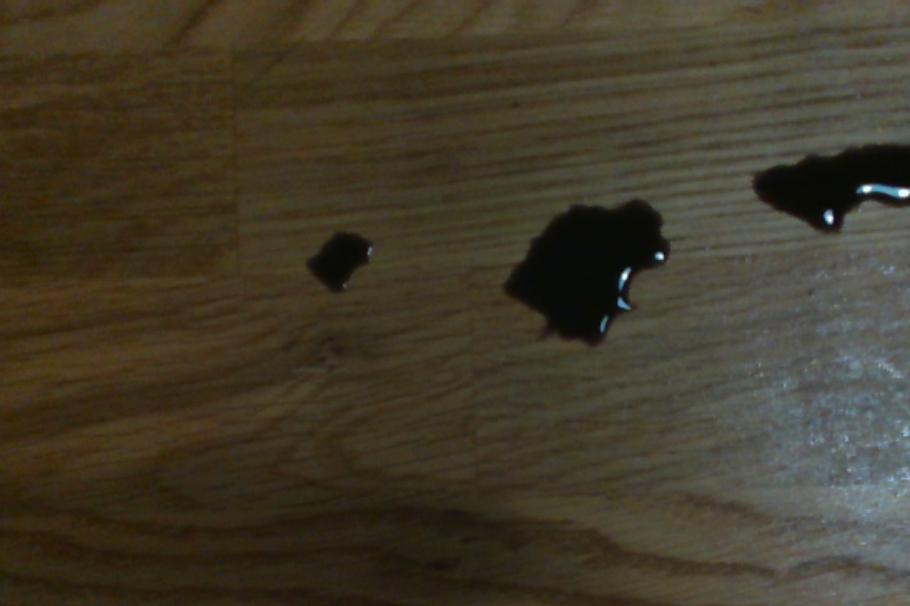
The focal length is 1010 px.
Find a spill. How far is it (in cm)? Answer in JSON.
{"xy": [574, 275], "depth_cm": 22.6}
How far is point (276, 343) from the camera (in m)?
0.226
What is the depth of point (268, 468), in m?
0.224
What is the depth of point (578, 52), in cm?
22.8
